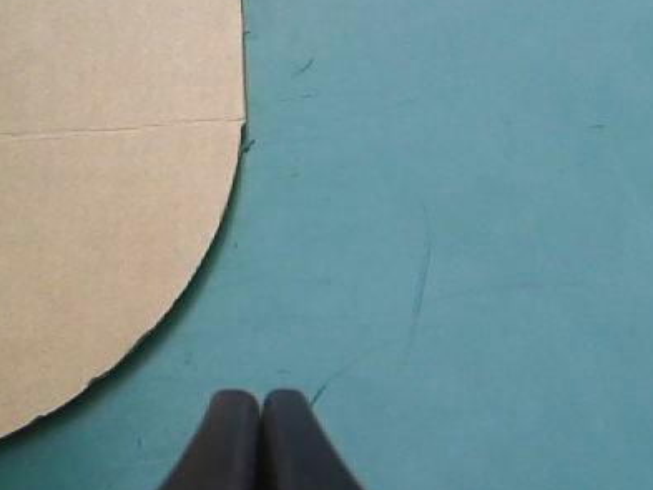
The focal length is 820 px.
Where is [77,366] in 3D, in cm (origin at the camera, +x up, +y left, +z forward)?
(-3.3, 6.8, 21.8)

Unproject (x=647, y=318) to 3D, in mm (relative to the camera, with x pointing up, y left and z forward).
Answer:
(-19, -84, 227)

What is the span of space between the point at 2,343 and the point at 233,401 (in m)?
0.133

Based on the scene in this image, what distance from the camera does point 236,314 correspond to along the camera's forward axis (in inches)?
8.87

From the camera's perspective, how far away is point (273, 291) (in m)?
0.228

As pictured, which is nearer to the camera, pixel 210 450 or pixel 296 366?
pixel 210 450

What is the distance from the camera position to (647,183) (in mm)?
242

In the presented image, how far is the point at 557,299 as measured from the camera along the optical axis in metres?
0.229

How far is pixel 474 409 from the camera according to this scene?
21.7 centimetres

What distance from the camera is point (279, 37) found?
0.260 m

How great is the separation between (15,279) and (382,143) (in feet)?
0.374

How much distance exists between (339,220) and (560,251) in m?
0.061

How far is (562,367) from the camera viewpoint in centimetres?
22.2

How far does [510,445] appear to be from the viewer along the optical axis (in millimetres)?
214

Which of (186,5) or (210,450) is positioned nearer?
(210,450)

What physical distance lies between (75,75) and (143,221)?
0.056 m

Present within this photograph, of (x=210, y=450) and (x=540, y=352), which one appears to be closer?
(x=210, y=450)

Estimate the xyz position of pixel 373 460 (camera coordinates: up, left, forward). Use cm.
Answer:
(-5.5, -1.2, 21.2)

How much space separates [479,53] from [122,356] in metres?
0.141

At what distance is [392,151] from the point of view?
24.5 cm

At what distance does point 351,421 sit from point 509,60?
0.397ft
